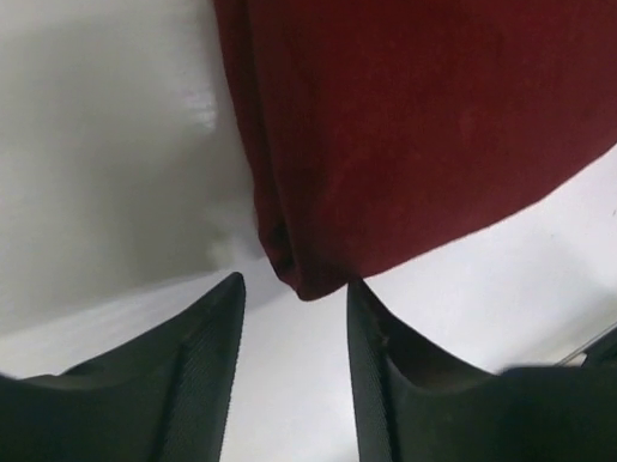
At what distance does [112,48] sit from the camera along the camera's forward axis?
0.336 feet

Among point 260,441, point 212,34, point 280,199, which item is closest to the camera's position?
point 212,34

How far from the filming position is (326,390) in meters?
0.236

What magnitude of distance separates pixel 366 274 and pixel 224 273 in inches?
2.00

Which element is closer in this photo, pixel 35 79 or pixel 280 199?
pixel 35 79

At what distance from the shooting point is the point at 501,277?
27.1 cm

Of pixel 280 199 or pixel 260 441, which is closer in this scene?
pixel 280 199

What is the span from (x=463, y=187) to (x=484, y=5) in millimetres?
61

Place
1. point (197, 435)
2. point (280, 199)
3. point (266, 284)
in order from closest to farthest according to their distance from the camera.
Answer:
point (197, 435), point (280, 199), point (266, 284)

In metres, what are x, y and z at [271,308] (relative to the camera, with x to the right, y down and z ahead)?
(-0.014, 0.029, 0.179)

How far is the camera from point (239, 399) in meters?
0.202

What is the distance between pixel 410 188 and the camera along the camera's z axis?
0.158 meters

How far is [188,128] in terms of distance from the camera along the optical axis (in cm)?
12.2

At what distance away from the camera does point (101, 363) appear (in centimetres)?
7.9

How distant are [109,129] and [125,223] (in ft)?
0.089

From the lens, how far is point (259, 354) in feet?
0.628

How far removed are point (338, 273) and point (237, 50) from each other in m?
0.081

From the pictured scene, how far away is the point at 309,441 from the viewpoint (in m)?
0.258

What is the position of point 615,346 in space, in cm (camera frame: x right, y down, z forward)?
(31.5, 11.9, 47.6)

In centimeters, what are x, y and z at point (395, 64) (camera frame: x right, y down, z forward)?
(2.4, -4.7, 13.1)

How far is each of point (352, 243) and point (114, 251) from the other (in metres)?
0.074

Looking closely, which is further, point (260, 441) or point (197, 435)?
point (260, 441)

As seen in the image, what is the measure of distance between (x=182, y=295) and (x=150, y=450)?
9.1cm
